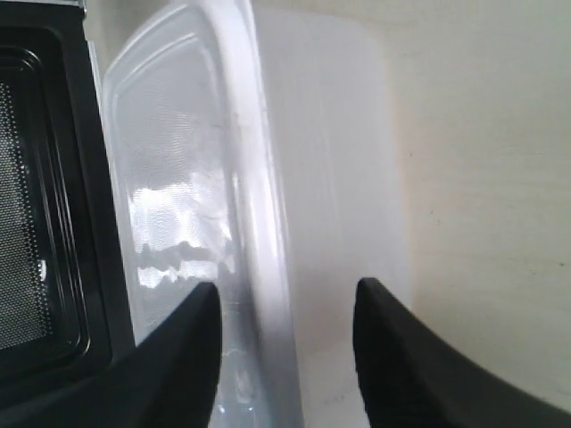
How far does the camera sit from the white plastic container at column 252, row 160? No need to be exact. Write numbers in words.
One hundred nineteen millimetres
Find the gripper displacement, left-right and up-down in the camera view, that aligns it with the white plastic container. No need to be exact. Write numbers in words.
Left eight millimetres, then up thirty-nine millimetres
